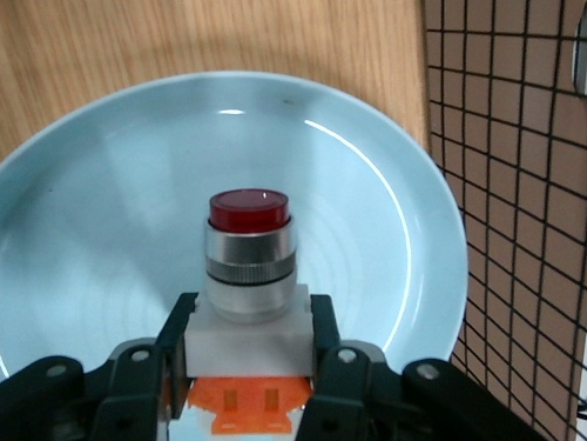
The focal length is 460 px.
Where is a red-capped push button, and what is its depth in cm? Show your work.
Pixel: (247, 211)
Endpoints: (210, 210), (288, 210)
Span in pixels = 288 − 210 = 78 px
Real span ≈ 2.2 cm
Distance from the camera = focal length × real span ÷ span in pixels = 460 × 2.2 ÷ 78 = 13.0 cm
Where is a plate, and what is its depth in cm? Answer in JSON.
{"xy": [69, 258], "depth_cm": 14.8}
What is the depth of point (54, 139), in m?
0.12
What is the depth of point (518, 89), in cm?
37.1
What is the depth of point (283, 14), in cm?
14.8
